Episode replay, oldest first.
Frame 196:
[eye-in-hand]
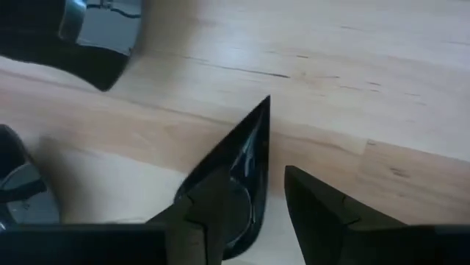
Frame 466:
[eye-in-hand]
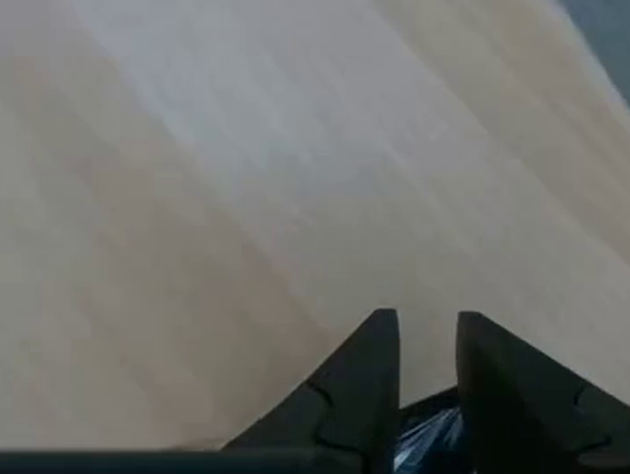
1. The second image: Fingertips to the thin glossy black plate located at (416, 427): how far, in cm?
3 cm
